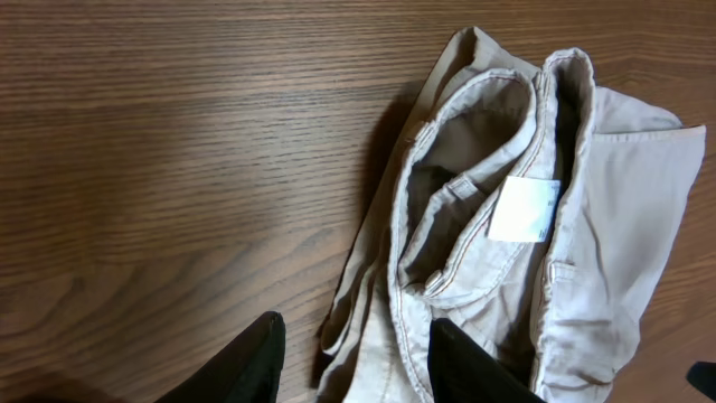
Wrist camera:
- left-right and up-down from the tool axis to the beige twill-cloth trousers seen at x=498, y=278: right 86 millimetres / down 68 millimetres
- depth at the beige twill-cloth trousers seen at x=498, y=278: 223 millimetres
